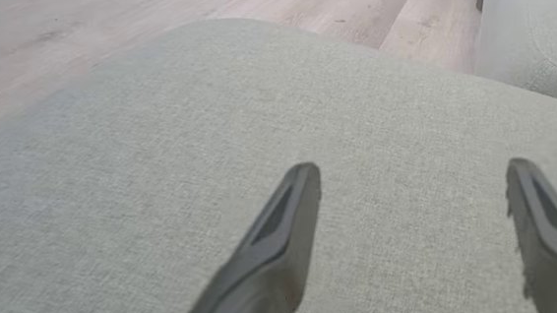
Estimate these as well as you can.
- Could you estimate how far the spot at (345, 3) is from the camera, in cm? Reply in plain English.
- The depth of the spot at (345, 3) is 157.8 centimeters.
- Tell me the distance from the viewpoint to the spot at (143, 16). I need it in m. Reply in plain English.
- The spot at (143, 16) is at a depth of 1.324 meters.
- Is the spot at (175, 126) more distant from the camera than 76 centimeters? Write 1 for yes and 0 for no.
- 0
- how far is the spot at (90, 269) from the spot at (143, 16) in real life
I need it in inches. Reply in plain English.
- The spot at (143, 16) and the spot at (90, 269) are 46.3 inches apart.
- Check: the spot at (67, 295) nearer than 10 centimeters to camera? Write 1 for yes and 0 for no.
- 0
